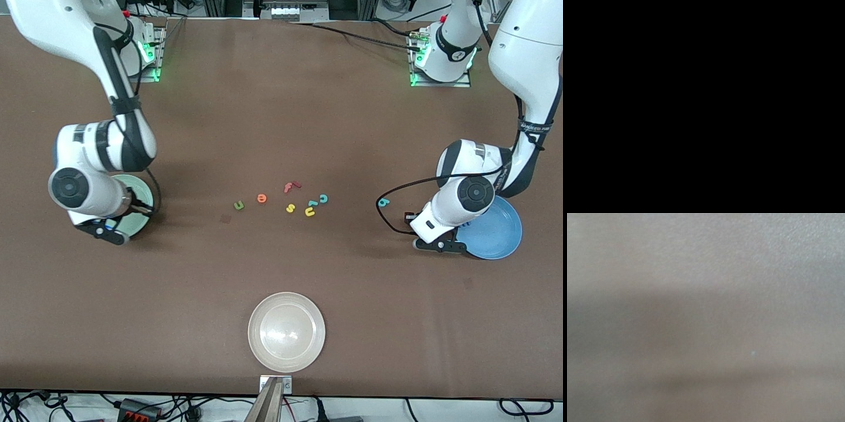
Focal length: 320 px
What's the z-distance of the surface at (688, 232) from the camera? Depth: 0.147 m.
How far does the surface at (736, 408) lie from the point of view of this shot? 0.159 m, roughly.
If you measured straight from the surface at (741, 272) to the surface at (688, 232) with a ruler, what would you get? 0.030 m or so.
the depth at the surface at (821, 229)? 0.147 m or so.
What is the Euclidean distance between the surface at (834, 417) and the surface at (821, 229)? Somewhere around 0.091 m.
